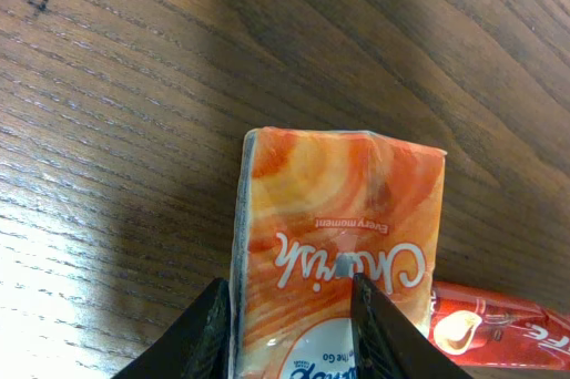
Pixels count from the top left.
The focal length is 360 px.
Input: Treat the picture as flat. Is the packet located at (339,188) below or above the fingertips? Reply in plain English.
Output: The packet located at (339,188) appears above the fingertips in the picture.
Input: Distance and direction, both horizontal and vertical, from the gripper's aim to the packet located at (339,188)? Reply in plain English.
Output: Shift 14 mm to the right and 33 mm up.
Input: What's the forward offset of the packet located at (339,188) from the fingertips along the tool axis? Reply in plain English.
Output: I'd say 6 mm.
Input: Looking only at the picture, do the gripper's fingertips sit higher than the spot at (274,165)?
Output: No.
